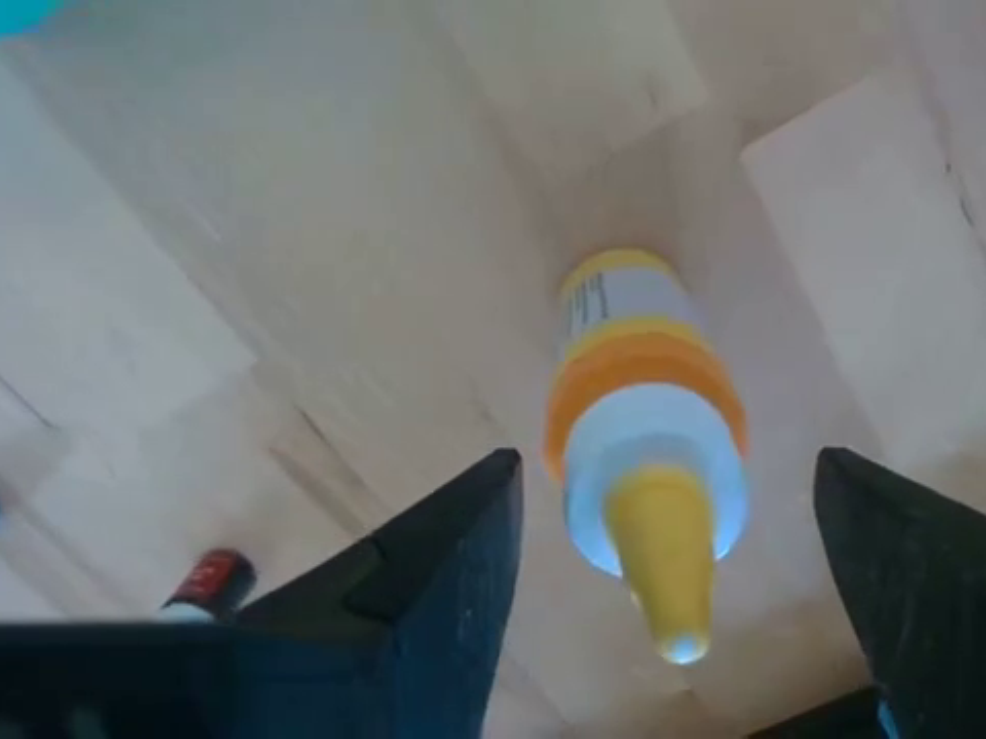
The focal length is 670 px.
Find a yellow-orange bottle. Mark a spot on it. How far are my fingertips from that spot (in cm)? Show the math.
Where the fingertips would meet: pixel (661, 482), depth ≈ 10.9 cm
Yellow-orange bottle: pixel (646, 440), depth ≈ 9.3 cm
Forward = object depth - fingertip depth = 9.3 - 10.9 = -1.6 cm
Right of the fingertips ≈ -0.4 cm
Down from the fingertips ≈ -0.9 cm
Distance = sqrt(forward^2 + right^2 + down^2) = sqrt((-1.6)^2 + (-0.4)^2 + (-0.9)^2) = 1.9 cm
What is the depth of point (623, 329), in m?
0.12
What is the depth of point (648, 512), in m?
0.09
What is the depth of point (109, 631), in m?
0.04
